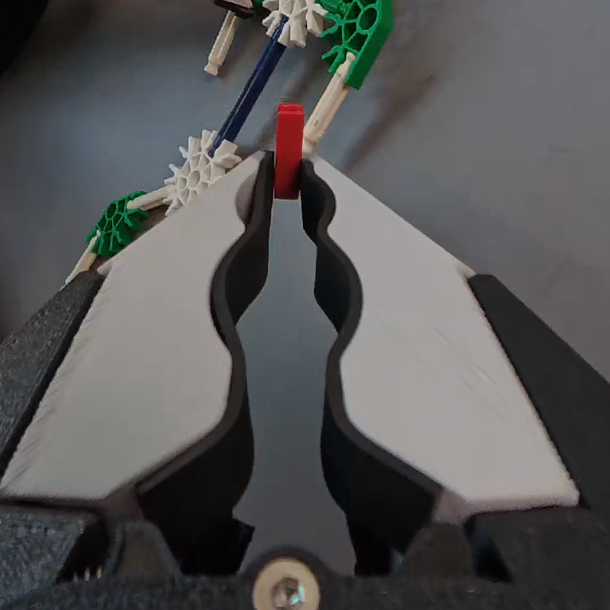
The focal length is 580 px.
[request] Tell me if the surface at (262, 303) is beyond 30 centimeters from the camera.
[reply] no
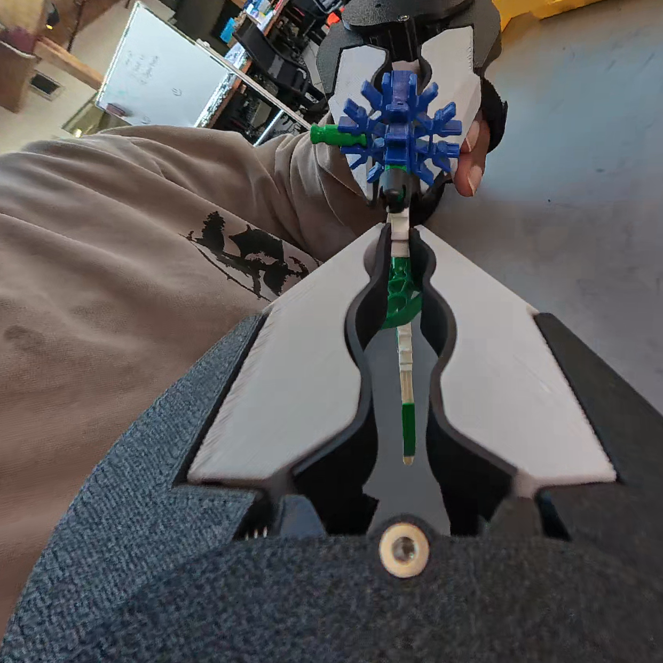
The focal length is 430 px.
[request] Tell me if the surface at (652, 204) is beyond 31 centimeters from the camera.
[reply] no
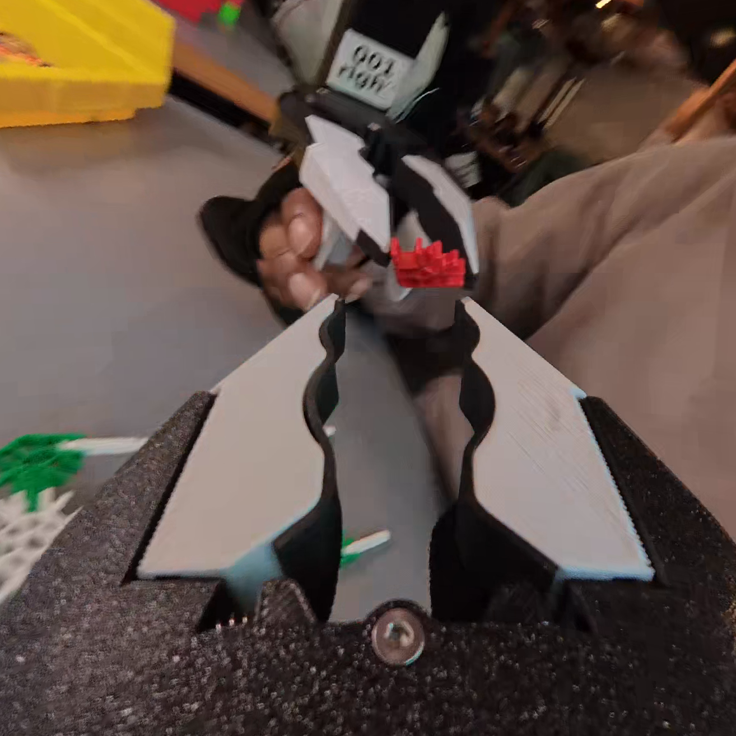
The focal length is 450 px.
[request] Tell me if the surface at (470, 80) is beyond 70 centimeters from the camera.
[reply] yes
